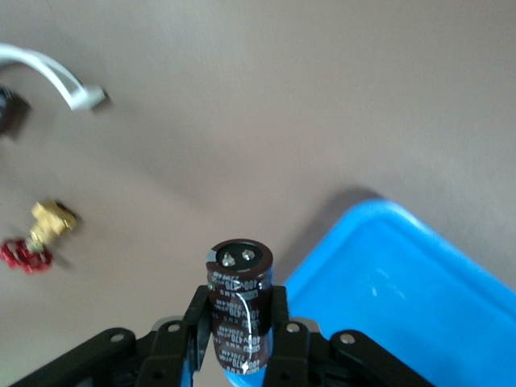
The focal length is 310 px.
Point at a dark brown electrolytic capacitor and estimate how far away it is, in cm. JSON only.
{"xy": [239, 278], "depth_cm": 12.9}
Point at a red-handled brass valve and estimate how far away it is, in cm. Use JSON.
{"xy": [33, 242], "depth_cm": 33.2}
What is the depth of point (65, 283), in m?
0.373
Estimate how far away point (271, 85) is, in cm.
28.8
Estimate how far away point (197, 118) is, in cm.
30.5
